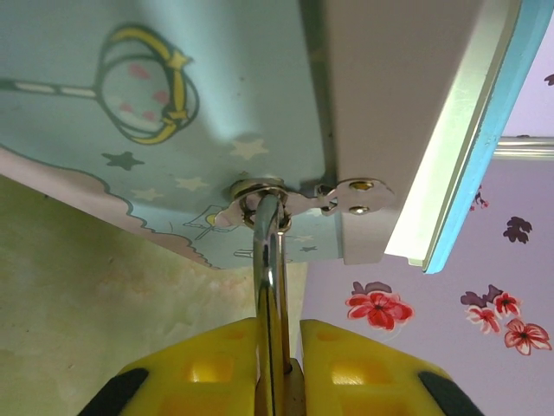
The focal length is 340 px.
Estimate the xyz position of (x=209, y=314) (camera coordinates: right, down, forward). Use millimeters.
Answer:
(-42, 66, 209)

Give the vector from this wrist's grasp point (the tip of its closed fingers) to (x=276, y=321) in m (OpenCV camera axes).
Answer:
(-0.001, -0.007, -0.026)

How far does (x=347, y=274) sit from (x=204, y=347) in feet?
2.051

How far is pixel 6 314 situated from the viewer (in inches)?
3.41

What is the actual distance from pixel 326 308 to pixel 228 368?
0.609 metres

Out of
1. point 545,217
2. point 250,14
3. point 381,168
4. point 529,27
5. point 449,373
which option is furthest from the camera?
point 545,217

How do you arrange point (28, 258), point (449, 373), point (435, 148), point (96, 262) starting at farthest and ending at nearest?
point (449, 373), point (435, 148), point (96, 262), point (28, 258)

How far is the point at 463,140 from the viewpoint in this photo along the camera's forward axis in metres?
0.256

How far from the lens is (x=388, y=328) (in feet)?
2.005

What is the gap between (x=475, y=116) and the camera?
238mm

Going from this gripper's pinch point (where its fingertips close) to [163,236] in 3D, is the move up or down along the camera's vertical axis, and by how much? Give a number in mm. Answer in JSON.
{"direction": "up", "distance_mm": 22}

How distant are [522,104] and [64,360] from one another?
782 millimetres

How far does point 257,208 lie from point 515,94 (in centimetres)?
22.9

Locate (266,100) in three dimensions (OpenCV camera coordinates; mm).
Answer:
(-2, -16, 51)

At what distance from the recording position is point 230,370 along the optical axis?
65 millimetres

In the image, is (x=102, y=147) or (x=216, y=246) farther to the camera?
(x=216, y=246)

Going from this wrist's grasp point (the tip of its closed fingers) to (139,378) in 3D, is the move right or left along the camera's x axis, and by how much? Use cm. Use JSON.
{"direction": "left", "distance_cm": 2.6}

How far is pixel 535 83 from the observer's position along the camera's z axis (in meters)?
0.588

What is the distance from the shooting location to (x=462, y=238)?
663 millimetres

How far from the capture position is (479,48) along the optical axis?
0.681 feet

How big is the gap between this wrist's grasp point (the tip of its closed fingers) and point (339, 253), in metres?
0.031

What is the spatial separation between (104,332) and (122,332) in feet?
0.036

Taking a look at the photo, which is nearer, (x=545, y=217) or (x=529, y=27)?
(x=529, y=27)

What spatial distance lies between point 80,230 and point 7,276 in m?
0.025

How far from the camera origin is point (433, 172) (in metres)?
0.292

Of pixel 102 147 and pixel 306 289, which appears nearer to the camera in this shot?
pixel 102 147

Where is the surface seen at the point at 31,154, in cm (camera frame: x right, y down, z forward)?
(-4.5, -1.0, 6.1)
